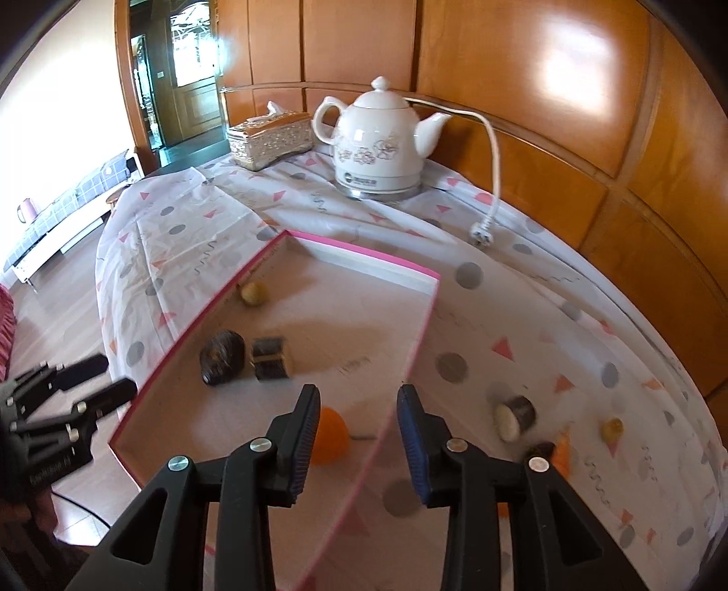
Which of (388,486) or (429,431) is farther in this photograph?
(388,486)

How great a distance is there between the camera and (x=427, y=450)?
0.07 metres

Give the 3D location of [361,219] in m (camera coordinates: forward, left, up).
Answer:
(0.358, -0.005, 0.130)

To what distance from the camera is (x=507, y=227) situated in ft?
1.25

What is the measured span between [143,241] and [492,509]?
540 mm

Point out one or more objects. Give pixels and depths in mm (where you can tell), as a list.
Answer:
- shallow pink-rimmed cardboard tray (360, 255): 292 mm
- small tan fruit (612, 428)

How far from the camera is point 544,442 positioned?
194 millimetres

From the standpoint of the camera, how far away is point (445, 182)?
424 millimetres

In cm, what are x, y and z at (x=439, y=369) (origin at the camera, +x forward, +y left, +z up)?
(23.6, -7.2, -4.6)

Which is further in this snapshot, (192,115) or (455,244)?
(192,115)

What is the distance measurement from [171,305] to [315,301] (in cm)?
17.5

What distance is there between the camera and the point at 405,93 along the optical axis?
400mm

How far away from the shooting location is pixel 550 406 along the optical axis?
0.706 feet

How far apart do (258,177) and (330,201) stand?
0.636 feet

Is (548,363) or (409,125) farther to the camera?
(409,125)

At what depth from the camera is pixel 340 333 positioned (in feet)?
0.83

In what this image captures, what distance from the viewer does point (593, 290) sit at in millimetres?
291

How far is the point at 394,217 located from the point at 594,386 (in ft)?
1.10
